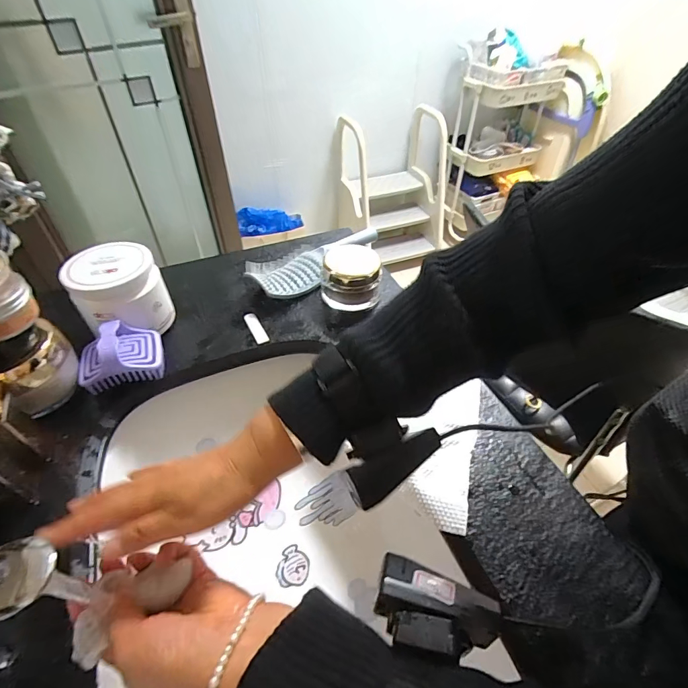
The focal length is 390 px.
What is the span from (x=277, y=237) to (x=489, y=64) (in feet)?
3.857

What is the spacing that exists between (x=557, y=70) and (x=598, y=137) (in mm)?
350

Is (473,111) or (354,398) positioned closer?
(354,398)

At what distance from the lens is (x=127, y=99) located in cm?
115.0

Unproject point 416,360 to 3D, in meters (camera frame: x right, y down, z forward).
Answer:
(0.048, 0.011, 0.262)

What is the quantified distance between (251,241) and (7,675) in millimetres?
1720

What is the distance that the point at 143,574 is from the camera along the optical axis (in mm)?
283

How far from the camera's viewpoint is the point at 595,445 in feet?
2.478

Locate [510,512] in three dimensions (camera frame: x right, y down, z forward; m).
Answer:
(0.156, 0.158, 0.370)

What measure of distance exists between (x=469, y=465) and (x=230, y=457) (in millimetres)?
250

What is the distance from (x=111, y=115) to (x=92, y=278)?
39.84 inches

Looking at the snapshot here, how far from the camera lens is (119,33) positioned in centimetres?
99.2

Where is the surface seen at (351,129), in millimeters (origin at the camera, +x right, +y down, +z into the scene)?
(33, -1012, 1862)

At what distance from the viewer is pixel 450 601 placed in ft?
0.727

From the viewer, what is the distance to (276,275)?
1.926 ft

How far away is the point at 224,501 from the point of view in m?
0.250

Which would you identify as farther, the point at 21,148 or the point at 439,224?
the point at 439,224

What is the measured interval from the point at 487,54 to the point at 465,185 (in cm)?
54.2

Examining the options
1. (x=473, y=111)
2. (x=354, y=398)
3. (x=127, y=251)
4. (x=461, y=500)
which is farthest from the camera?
(x=473, y=111)

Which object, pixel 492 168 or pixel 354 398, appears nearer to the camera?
pixel 354 398

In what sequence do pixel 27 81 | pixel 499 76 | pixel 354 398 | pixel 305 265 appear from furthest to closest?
pixel 499 76, pixel 27 81, pixel 305 265, pixel 354 398

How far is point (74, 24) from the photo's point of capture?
0.966 m

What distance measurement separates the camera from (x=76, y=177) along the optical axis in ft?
4.251
